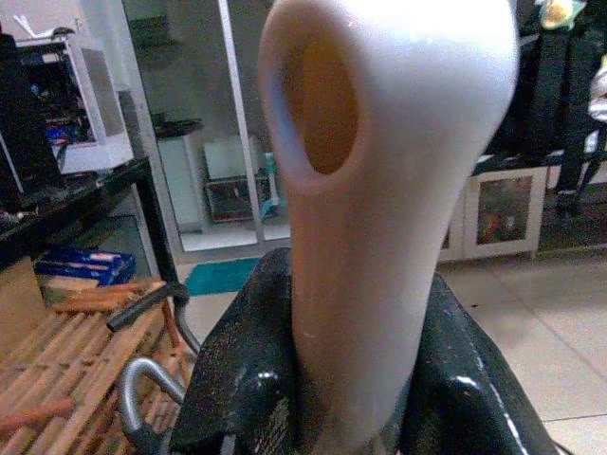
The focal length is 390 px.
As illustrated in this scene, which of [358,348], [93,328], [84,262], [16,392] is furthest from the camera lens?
[84,262]

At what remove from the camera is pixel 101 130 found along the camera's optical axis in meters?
1.283

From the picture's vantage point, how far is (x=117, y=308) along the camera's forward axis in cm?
90.3

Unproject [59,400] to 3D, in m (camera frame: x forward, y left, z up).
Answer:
(0.640, 0.407, -0.289)

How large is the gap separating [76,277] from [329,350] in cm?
121.8

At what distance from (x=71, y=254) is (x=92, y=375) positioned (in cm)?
58.7

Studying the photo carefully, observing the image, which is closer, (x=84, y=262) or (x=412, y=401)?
(x=412, y=401)

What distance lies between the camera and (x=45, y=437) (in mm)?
596

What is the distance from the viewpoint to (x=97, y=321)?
882 millimetres

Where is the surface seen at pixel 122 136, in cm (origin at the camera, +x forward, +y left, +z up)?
(139.5, 65.6, 32.8)

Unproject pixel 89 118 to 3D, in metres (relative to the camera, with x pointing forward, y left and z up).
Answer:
(1.264, 0.703, 0.357)

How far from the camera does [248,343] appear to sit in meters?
0.061

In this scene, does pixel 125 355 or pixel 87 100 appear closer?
pixel 125 355

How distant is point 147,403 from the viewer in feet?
2.878

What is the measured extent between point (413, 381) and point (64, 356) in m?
0.906

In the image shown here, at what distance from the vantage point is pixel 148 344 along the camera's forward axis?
93.7 cm

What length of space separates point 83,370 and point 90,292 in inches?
11.28

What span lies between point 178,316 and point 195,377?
1173 millimetres

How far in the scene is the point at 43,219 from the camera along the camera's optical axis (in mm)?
944

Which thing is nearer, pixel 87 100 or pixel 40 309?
pixel 40 309

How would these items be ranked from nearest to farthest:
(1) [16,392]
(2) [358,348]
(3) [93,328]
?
1. (2) [358,348]
2. (1) [16,392]
3. (3) [93,328]

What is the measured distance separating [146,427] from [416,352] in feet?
2.702

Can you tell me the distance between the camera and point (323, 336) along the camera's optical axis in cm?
5.6
